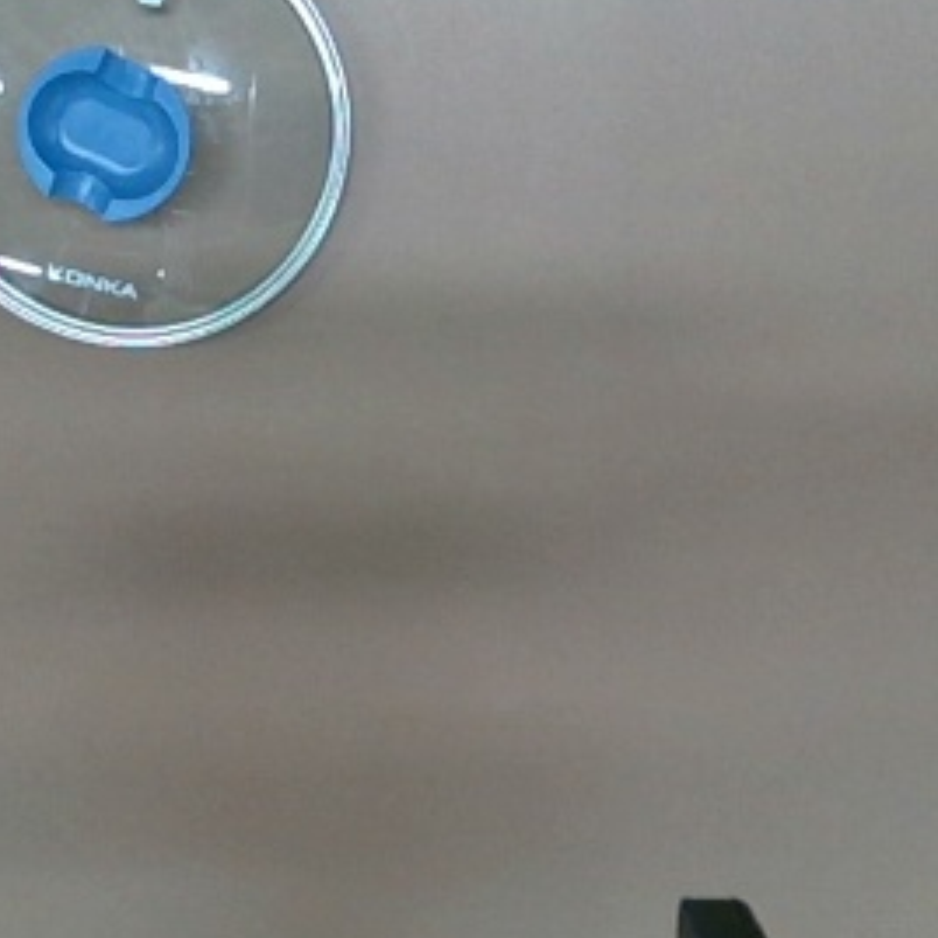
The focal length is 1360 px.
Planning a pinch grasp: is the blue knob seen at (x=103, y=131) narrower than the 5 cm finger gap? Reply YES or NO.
NO
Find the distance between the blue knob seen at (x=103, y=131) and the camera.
480 mm
